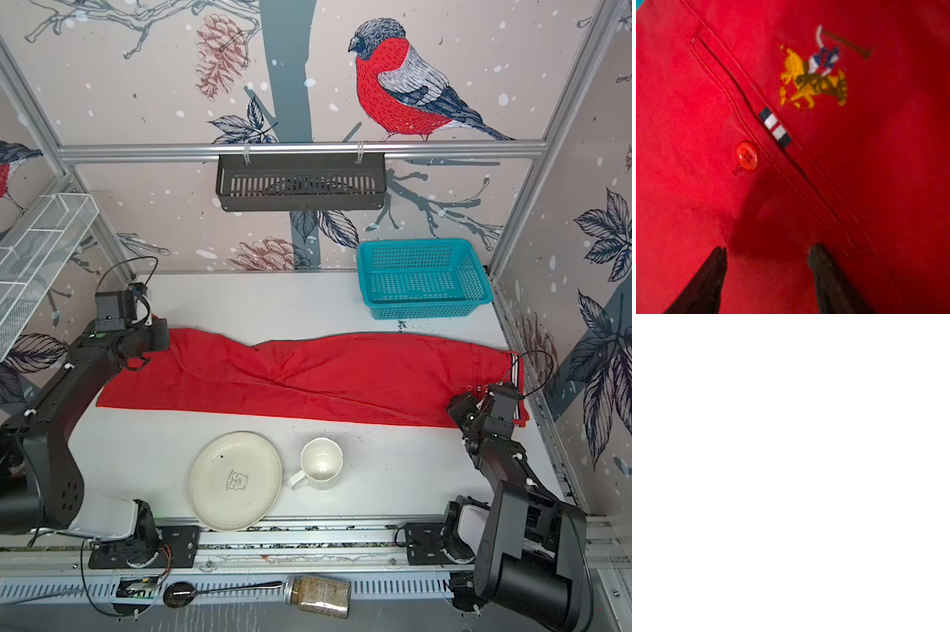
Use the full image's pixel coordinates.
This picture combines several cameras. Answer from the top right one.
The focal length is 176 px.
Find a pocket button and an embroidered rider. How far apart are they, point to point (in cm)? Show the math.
Pocket button: pixel (747, 156), depth ≈ 9.8 cm
Embroidered rider: pixel (814, 79), depth ≈ 8.2 cm
Gap in the image plane ≈ 4.7 cm
Depth gap = 9.8 - 8.2 = 1.6 cm
Straight-line distance = √(gap in the image plane² + depth gap²) = √(4.7² + 1.6²) = 5.0 cm
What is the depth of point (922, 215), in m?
0.07
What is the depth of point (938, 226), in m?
0.07
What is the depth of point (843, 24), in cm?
7.7
